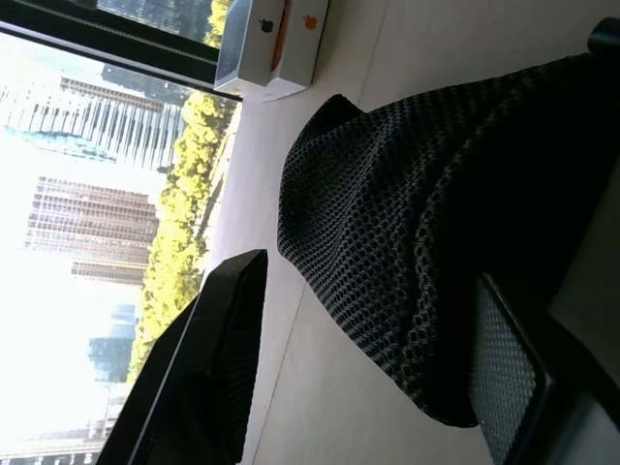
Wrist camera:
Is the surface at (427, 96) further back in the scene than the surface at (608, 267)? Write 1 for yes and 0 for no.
1
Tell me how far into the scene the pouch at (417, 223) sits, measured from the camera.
I'd say 3.7 inches.
